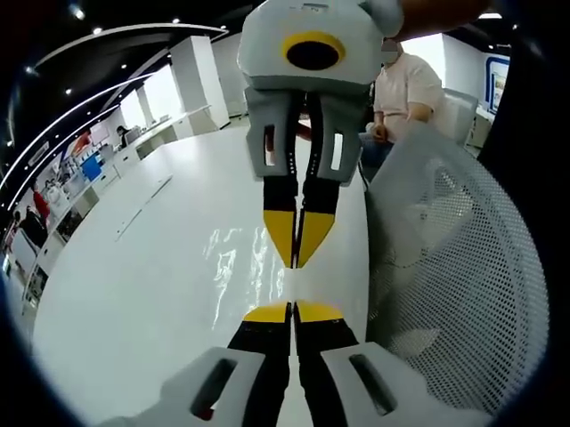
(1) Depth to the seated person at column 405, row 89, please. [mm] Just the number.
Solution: 553
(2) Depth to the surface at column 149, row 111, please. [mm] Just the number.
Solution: 3791
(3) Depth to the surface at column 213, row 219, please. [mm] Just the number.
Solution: 351
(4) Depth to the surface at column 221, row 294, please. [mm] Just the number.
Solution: 229
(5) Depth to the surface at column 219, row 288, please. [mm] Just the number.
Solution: 236
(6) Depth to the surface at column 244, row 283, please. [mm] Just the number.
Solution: 239
